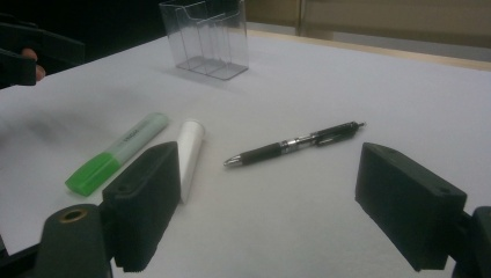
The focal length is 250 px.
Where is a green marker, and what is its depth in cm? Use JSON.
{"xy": [96, 170], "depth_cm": 22.3}
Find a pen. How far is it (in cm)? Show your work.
Location: (331, 136)
Opposite edges: (224, 165), (358, 128)
Apparent size = √((358 - 224)² + (165 - 128)²) = 139 px
True size ≈ 13.7 cm
Depth = focal length × true size / apparent size = 250 × 13.7 / 139 = 24.6 cm
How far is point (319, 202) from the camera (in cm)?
19.4
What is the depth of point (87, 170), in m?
0.221
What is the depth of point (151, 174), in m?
0.075
